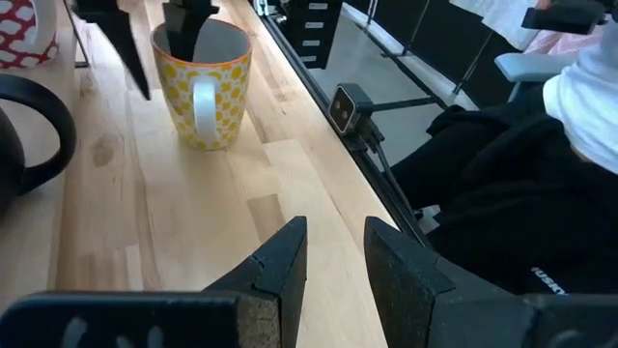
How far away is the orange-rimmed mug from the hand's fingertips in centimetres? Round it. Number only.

20

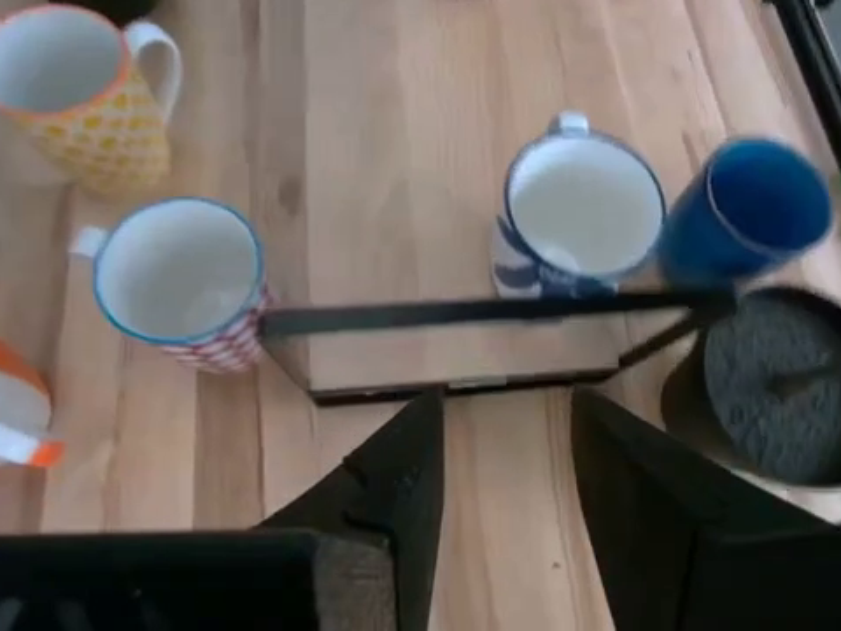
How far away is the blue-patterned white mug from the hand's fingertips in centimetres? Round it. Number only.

21

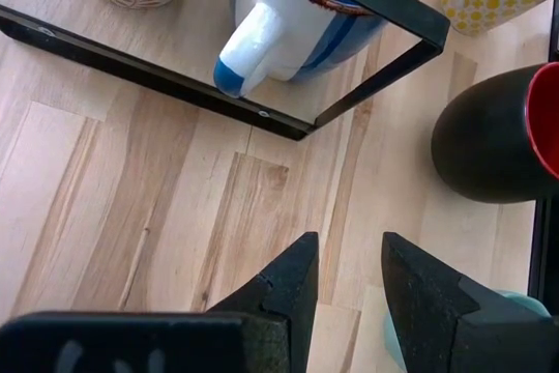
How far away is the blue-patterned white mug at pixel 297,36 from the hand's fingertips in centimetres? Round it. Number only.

10

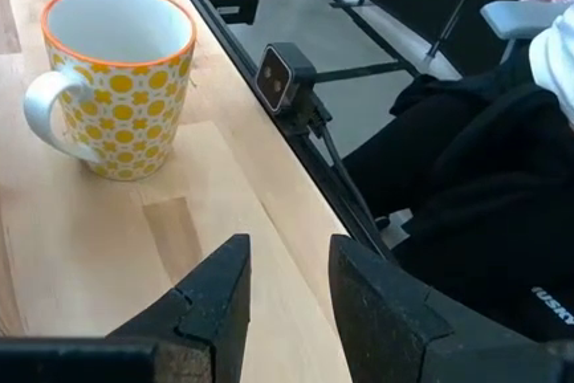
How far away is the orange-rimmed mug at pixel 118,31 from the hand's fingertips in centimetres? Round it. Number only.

23

